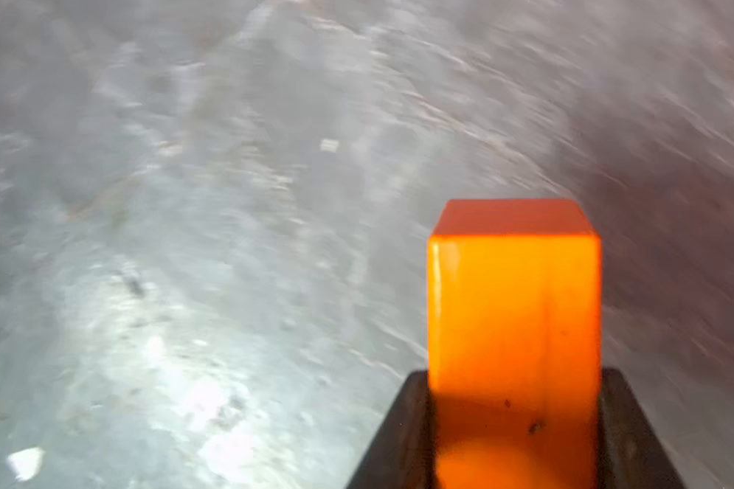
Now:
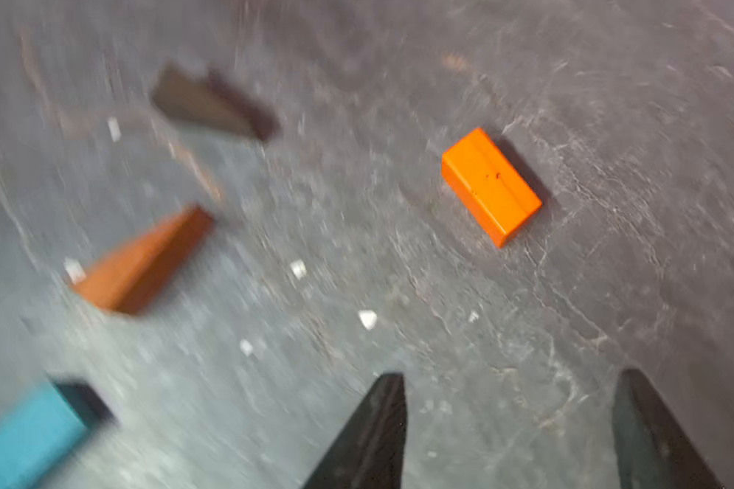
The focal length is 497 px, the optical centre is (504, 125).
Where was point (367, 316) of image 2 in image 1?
[24, 458]
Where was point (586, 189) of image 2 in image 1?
[433, 109]
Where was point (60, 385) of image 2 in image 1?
out of view
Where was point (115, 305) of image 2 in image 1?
out of view
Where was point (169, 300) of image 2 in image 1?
out of view
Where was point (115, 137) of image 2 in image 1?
out of view
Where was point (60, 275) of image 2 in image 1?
out of view
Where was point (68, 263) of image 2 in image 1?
out of view
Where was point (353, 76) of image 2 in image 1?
out of view
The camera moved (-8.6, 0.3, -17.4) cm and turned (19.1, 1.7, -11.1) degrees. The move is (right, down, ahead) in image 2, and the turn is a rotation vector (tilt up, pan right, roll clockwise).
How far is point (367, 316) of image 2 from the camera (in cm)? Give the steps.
In image 1: (24, 458)
Lens distortion: small, but non-square pixels can throw off triangulation
Depth ~ 28.2 cm
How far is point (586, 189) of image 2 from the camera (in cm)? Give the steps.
In image 1: (433, 109)
Lens distortion: small
With the camera's turn undone = (433, 109) rotated by (-19.1, -1.7, 11.1) degrees = (403, 263)
Shift in x = 403 - 586 = -183 px
Pixels from centre = 403 - 504 = -101 px
Depth = (focal length * move right - pixels from centre * move ahead) / shift = (497 * (-8.6) - (-101) * (-17.4)) / (-183) = (-4274.2 - 1757.4) / (-183) = -6031.6 / (-183) = 33.0 cm
